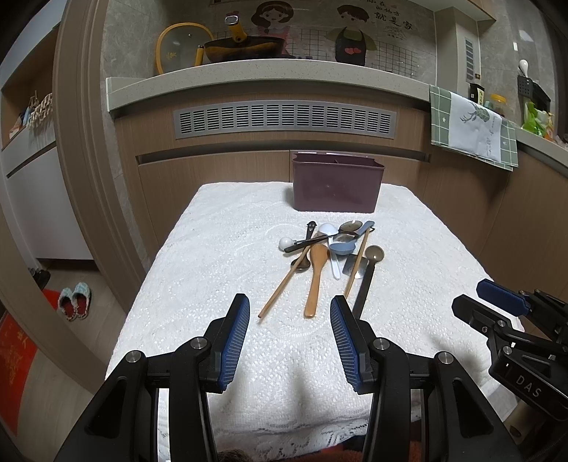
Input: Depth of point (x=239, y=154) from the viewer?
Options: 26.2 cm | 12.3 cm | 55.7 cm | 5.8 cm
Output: 55.7 cm
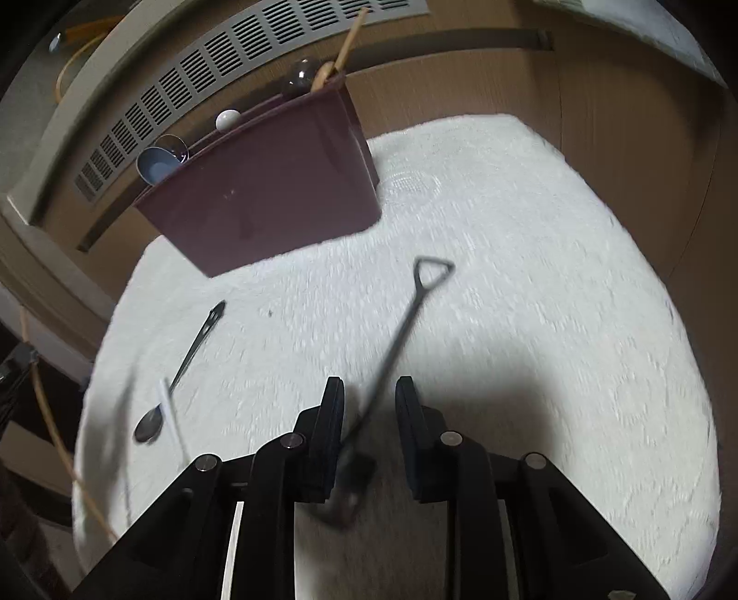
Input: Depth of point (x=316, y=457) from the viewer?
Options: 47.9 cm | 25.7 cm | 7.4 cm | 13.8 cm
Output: 7.4 cm
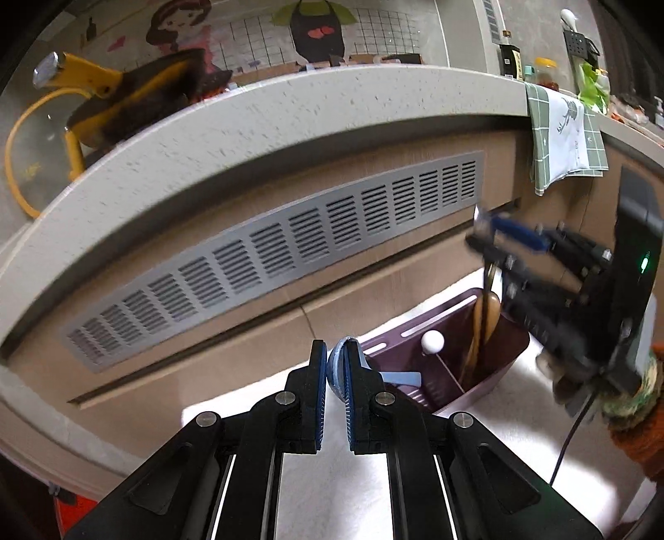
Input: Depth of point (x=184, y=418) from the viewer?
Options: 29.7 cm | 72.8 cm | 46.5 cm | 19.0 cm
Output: 29.7 cm
